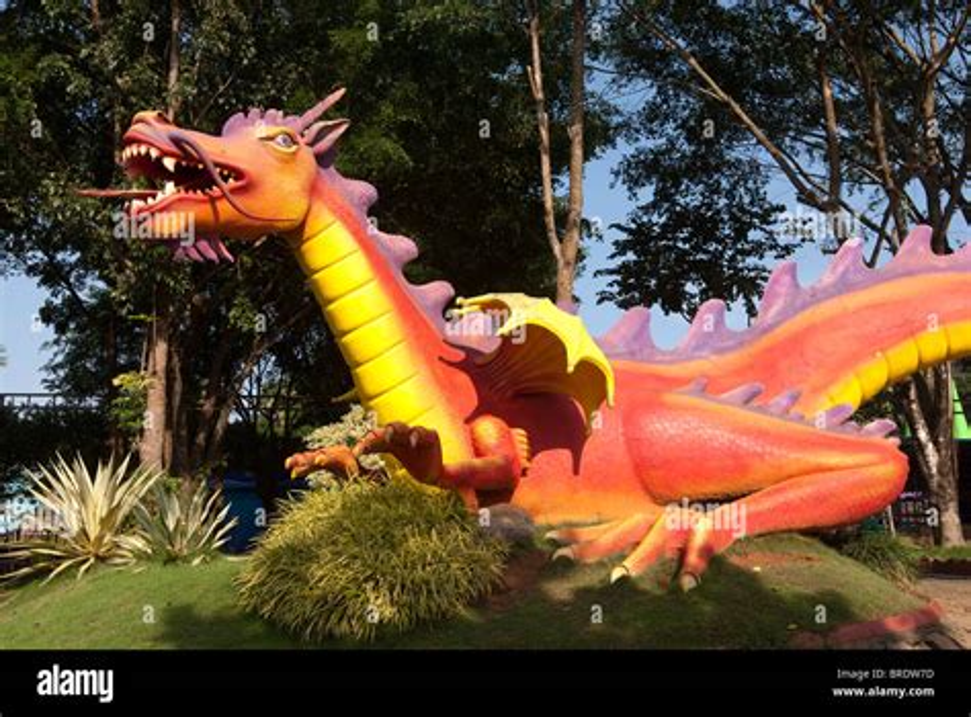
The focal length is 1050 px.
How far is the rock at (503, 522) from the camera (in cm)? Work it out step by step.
Opposite edges: (479, 512), (535, 533)
Physical span: about 41.6 cm
Apparent span = sqrt((535 - 479)^2 + (533 - 512)^2) = 60 px
Distance = focal length * physical span / apparent span = 1050 * 41.6 / 60 = 728.0 cm
